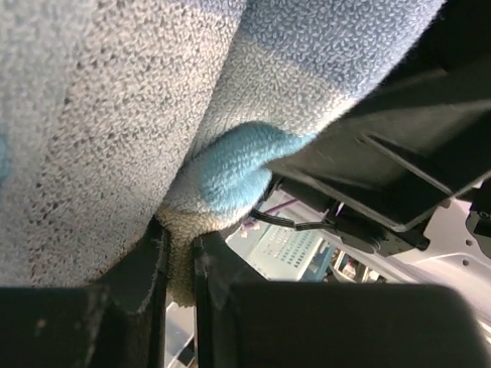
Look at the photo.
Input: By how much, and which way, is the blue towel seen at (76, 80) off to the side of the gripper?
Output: Measured sideways from the fingers, the position of the blue towel seen at (76, 80) is 0.8 inches to the left.
